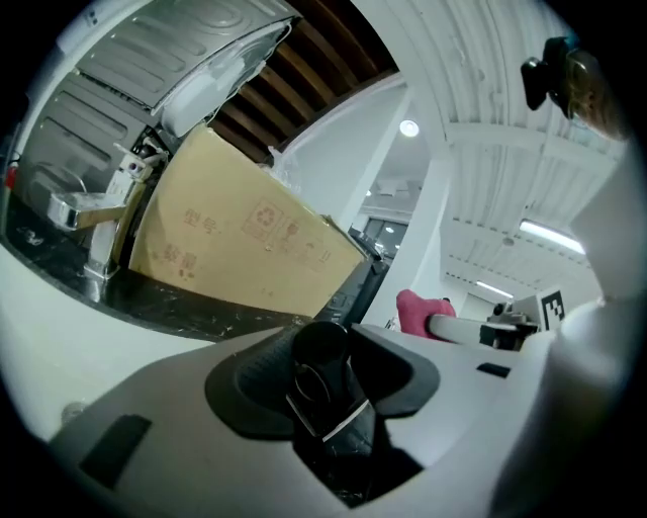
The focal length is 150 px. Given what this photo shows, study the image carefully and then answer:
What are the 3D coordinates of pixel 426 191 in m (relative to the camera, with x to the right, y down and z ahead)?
(1.085, -0.645, 1.321)

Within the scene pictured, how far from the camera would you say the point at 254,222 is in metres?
0.260

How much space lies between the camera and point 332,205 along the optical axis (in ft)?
2.571

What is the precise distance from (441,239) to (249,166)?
4119mm

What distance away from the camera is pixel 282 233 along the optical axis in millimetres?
298

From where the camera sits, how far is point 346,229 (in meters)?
0.758

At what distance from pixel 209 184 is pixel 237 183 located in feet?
0.145

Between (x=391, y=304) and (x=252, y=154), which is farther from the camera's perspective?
(x=252, y=154)

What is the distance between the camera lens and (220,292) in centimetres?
27.6

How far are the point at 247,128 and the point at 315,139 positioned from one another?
2.540 feet

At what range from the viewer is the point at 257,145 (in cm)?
157.6

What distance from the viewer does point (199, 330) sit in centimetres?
17.1

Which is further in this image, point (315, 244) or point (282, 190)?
point (315, 244)

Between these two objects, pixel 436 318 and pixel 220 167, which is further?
pixel 220 167

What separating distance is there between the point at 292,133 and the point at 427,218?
165.8 cm

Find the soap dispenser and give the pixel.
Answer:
[592, 93]

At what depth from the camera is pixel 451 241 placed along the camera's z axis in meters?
2.915

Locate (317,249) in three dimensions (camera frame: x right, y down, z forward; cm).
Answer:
(-0.6, -1.2, 36.5)
